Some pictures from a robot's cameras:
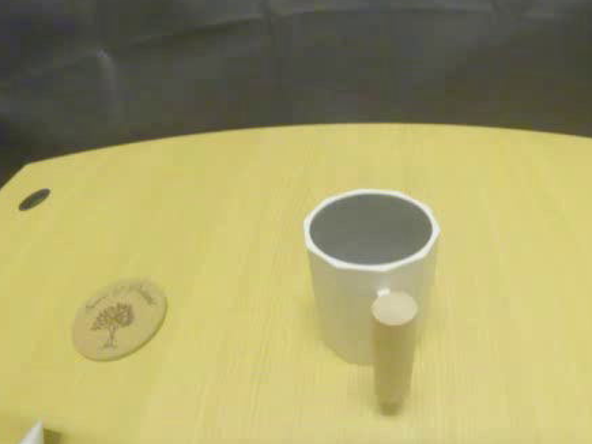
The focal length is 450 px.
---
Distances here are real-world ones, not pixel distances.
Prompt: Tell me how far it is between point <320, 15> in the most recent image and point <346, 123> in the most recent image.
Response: about 20.7 cm

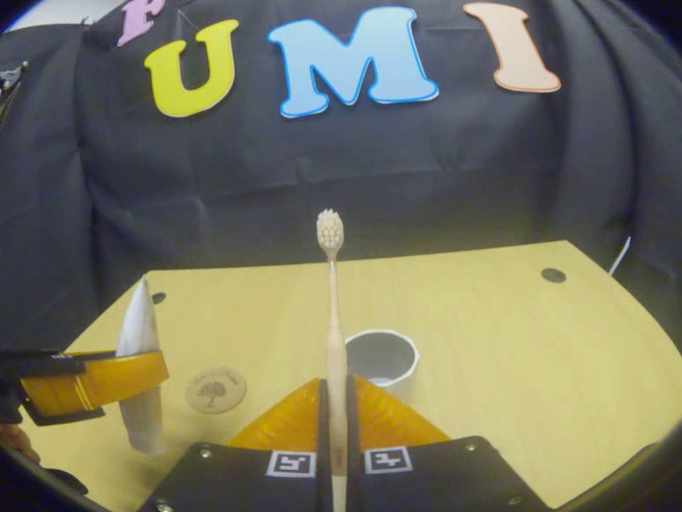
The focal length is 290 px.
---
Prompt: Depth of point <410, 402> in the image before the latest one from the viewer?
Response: about 26.5 cm

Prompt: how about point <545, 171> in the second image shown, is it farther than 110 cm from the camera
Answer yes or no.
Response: no

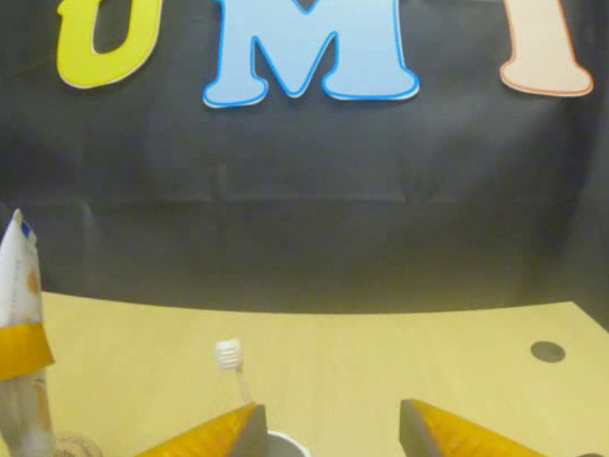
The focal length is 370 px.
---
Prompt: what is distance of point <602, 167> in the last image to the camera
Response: about 48.4 cm

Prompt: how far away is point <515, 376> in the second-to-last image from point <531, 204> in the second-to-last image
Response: about 49.1 cm

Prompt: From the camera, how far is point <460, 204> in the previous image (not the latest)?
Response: about 61.3 cm

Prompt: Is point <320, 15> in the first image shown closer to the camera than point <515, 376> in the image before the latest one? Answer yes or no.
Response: no

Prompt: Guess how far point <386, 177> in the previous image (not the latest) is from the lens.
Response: about 61.7 cm

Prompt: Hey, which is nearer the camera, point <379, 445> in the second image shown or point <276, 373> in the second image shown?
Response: point <379, 445> in the second image shown

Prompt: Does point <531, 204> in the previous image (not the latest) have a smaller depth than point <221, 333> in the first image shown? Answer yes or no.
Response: no

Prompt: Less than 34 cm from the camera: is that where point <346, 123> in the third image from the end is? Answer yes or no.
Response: no

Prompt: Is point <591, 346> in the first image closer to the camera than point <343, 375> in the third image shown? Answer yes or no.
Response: yes

